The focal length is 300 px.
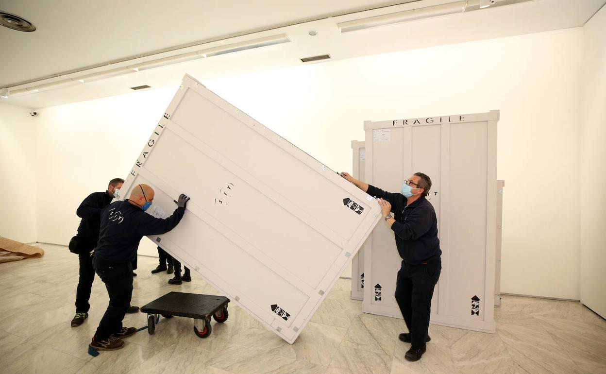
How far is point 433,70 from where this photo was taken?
4.76m

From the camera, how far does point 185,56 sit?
16.6 ft

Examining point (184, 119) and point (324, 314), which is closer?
point (184, 119)

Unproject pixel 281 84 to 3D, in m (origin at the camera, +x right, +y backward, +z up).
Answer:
(-0.41, -5.74, 1.97)

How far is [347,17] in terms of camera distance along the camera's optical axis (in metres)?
3.90

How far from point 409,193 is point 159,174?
2565 millimetres

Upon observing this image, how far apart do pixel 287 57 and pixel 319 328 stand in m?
4.28

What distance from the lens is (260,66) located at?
5629mm

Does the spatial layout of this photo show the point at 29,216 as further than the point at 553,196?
Yes

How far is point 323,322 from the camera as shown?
3590mm

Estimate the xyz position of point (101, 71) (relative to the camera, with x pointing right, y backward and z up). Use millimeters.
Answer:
(-3809, -5645, 2192)

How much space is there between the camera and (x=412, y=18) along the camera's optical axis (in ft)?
12.7

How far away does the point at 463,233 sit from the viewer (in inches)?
134

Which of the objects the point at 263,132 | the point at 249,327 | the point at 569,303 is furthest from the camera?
the point at 569,303

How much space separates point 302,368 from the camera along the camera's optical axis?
2711 mm

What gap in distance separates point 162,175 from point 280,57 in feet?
10.3

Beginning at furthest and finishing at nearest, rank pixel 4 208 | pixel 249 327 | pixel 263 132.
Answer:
pixel 4 208
pixel 249 327
pixel 263 132

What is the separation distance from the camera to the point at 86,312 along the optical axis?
3684 mm

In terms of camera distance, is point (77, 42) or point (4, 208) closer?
point (77, 42)

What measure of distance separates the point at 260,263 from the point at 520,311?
3502 mm

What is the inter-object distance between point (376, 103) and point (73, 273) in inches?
253

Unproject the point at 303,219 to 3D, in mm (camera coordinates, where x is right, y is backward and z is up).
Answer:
(2, -2844, -308)

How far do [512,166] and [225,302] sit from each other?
4.44 meters
